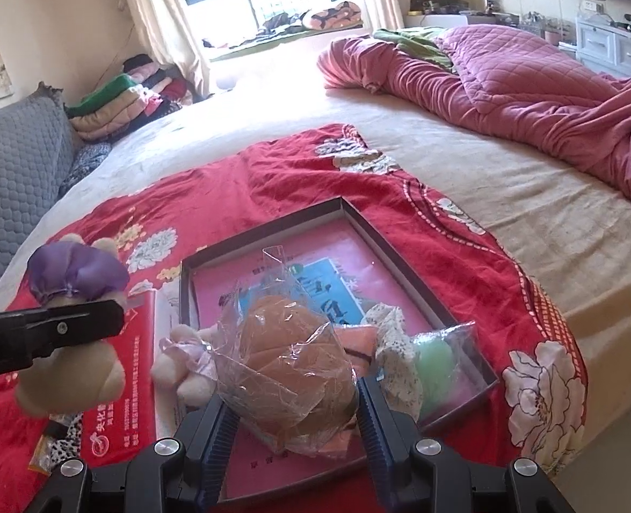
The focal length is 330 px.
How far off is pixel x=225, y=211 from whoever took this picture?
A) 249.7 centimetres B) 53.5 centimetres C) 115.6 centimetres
B) 53.5 centimetres
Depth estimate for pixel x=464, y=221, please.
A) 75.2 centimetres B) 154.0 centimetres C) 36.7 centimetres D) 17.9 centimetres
C) 36.7 centimetres
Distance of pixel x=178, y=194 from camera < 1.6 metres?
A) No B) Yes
B) Yes
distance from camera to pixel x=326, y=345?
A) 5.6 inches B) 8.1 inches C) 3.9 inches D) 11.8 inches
C) 3.9 inches
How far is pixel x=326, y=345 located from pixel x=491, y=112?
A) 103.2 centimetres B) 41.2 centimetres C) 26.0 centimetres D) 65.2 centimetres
D) 65.2 centimetres
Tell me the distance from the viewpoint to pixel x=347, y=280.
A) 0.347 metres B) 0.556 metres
A) 0.347 metres
